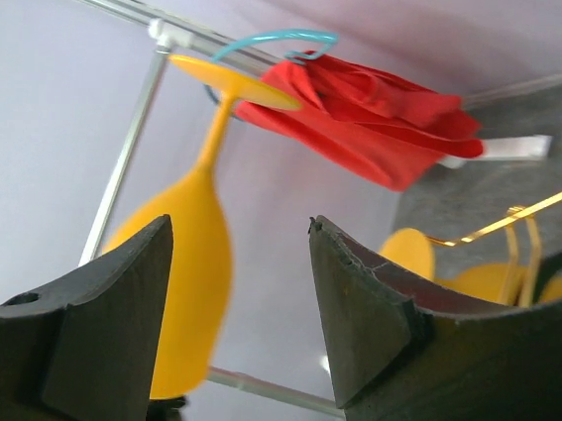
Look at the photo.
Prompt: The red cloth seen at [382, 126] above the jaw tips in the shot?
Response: yes

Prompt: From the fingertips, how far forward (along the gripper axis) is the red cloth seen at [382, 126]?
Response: roughly 303 mm

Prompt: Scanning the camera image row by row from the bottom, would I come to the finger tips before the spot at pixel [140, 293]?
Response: no

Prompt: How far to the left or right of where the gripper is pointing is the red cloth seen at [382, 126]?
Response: right: 186 mm

